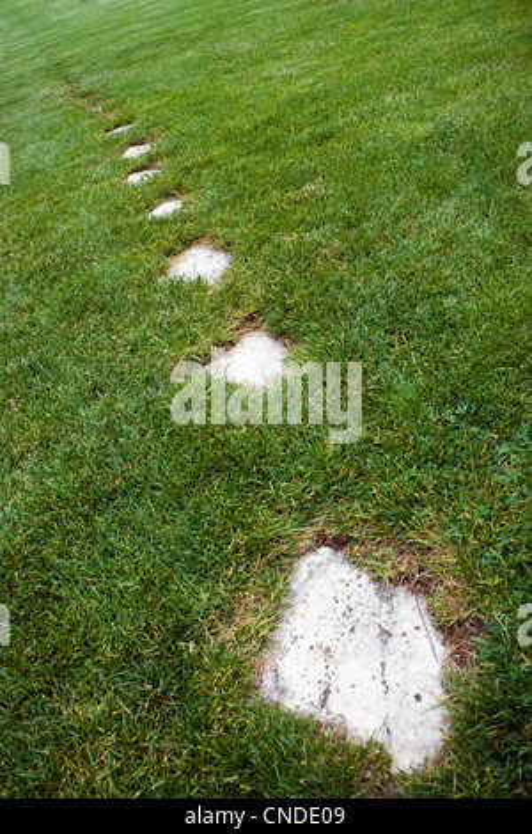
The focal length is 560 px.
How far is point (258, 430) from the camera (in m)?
1.277
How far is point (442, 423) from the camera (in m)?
1.174
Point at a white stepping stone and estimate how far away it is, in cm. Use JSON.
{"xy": [359, 659], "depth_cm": 91.9}
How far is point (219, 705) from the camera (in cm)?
90.1
